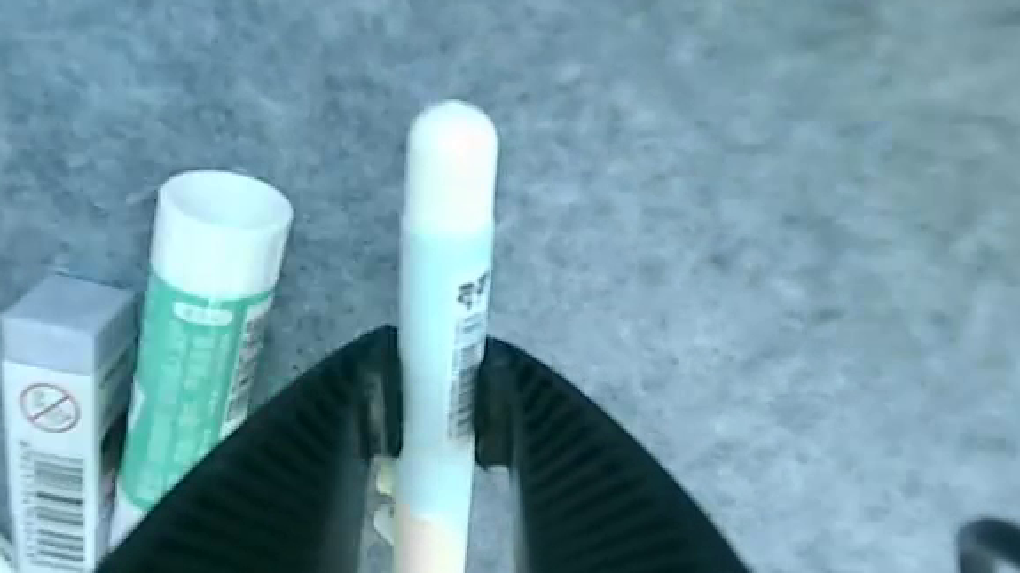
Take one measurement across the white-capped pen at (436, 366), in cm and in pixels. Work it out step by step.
Physical size ≈ 1.2 cm
Opposite edges: (399, 363), (477, 370)
Size in the image = √((477 − 399)² + (370 − 363)²) = 78 px
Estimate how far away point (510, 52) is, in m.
0.12
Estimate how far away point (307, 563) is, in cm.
8.2
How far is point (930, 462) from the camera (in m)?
0.16
